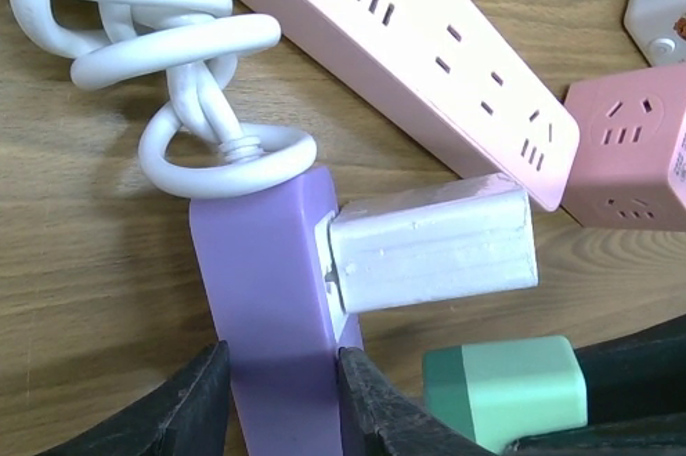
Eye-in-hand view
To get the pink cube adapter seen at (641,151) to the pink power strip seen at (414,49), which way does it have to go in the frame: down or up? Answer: Up.
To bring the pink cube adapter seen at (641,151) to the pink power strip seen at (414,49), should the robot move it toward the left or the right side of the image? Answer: Left.
